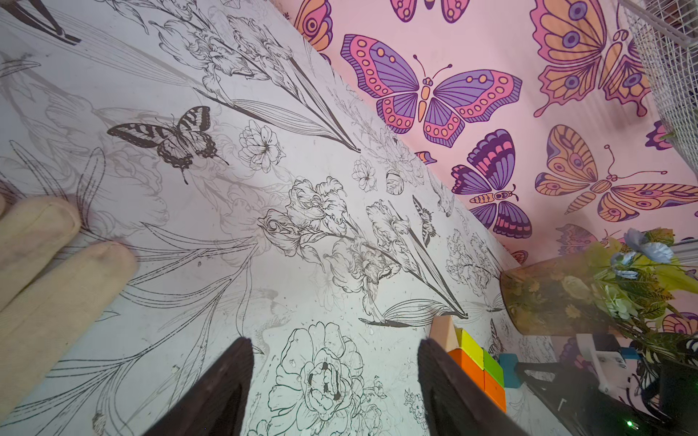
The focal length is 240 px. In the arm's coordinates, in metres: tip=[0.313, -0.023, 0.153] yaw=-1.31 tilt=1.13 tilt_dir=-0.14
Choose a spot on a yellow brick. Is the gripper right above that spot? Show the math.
Yellow brick: at (469, 346)
Where the gripper would land: (223, 358)
Offset right in the picture ≈ 0.335 m
Offset up in the picture ≈ 0.014 m
Picture right, in the arm's axes = (cos(yaw), sin(yaw)) = (cos(-1.31), sin(-1.31)) = (0.258, -0.966)
Picture up, in the arm's axes = (-sin(yaw), cos(yaw)) = (0.966, 0.258)
Move = offset right × picture right + offset up × picture up = 0.335 × (0.258, -0.966) + 0.014 × (0.966, 0.258) = (0.100, -0.320) m
Goal = tip + move = (0.313, -0.023) + (0.100, -0.320) = (0.413, -0.343) m
Length of the move = √(0.100² + (-0.320)²) = 0.335 m
Lined up (within 0.02 m)? 0.335 ≥ 0.02, so no
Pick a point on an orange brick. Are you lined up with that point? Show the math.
Orange brick: at (490, 380)
Where the gripper would land: (223, 358)
Offset right in the picture ≈ 0.379 m
Offset up in the picture ≈ -0.028 m
Picture right, in the arm's axes = (cos(yaw), sin(yaw)) = (cos(-1.31), sin(-1.31)) = (0.258, -0.966)
Picture up, in the arm's axes = (-sin(yaw), cos(yaw)) = (0.966, 0.258)
Move = offset right × picture right + offset up × picture up = 0.379 × (0.258, -0.966) + (-0.028) × (0.966, 0.258) = (0.071, -0.373) m
Goal = tip + move = (0.313, -0.023) + (0.071, -0.373) = (0.384, -0.396) m
Length of the move = √(0.071² + (-0.373)²) = 0.380 m
Lined up (within 0.02 m)? 0.380 ≥ 0.02, so no
